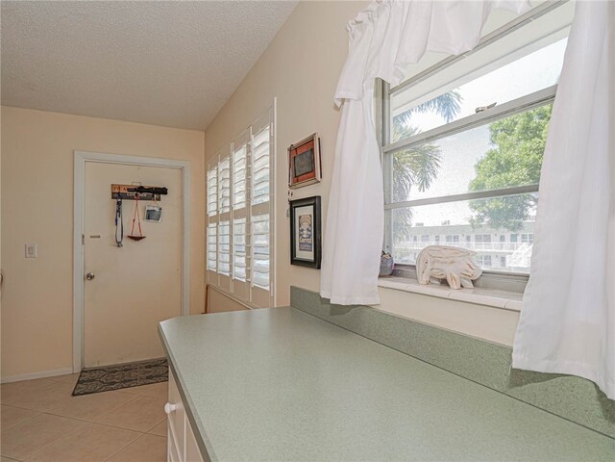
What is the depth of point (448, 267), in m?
1.040
